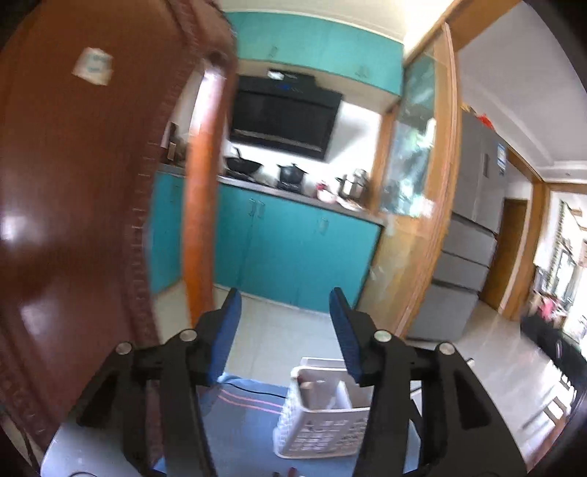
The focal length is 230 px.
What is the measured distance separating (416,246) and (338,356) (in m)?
0.741

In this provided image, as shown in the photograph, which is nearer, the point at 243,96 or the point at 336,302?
the point at 336,302

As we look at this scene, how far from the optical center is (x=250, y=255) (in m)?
1.518

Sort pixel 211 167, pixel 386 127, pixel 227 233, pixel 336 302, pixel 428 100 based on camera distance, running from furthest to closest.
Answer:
1. pixel 386 127
2. pixel 227 233
3. pixel 428 100
4. pixel 211 167
5. pixel 336 302

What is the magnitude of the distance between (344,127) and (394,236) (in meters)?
1.145

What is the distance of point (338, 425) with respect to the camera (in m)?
0.198

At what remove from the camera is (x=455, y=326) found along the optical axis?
4.550 ft

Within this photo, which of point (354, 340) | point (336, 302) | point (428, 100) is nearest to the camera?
point (354, 340)

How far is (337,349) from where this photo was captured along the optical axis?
121.8 centimetres

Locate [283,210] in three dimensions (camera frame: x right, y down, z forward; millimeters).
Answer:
(-64, -183, 1455)

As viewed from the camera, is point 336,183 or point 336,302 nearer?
point 336,302

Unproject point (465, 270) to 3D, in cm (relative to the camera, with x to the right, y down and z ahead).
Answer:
(128.4, 24.0, 130.6)

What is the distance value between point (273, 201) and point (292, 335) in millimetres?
849

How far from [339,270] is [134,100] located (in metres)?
1.507

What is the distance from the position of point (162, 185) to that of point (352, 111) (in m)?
1.721

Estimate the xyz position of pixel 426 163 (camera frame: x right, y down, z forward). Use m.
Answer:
(0.722, -0.399, 1.019)

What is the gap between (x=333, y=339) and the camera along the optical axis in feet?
4.320

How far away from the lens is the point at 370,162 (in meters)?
1.871

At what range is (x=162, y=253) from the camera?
1144mm

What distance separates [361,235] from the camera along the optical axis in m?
1.465

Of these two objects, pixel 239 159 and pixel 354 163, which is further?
pixel 354 163

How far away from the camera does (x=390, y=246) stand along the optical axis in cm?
129.9

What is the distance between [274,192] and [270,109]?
2.505 feet
